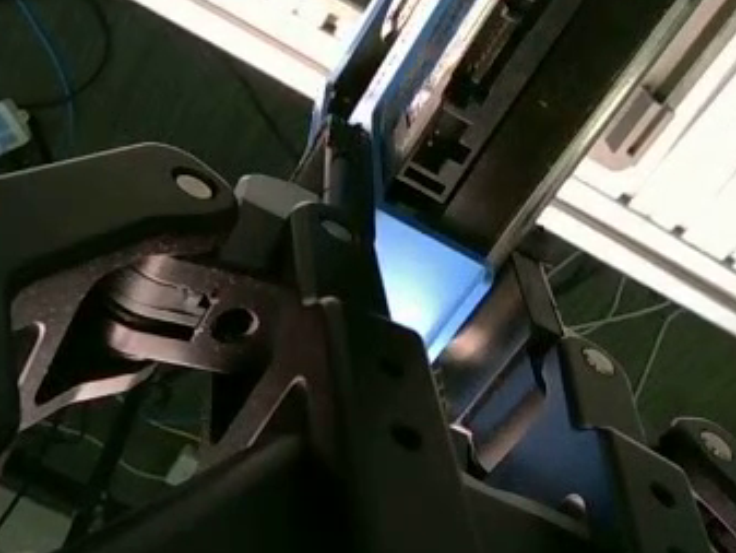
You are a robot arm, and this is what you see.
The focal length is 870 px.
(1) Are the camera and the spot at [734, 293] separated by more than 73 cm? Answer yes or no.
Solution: no
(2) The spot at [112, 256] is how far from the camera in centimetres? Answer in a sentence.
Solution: The spot at [112, 256] has a depth from the camera of 9.4 cm.
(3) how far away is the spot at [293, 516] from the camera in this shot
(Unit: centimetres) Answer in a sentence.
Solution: The camera sees the spot at [293, 516] at a depth of 7.8 cm.
